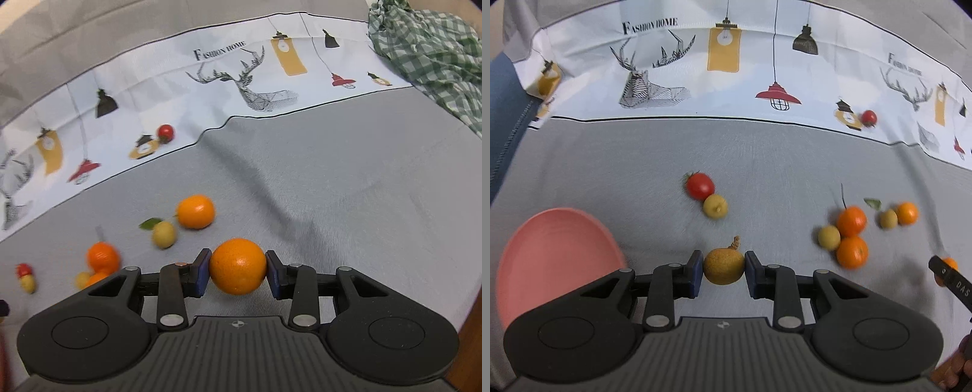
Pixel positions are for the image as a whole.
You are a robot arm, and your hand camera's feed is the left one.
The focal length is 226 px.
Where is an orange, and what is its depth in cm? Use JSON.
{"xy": [236, 265], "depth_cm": 11.5}
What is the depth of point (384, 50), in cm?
49.0
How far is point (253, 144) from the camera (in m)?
0.297
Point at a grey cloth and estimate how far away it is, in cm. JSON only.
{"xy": [241, 162], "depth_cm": 27.6}
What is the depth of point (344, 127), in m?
0.323
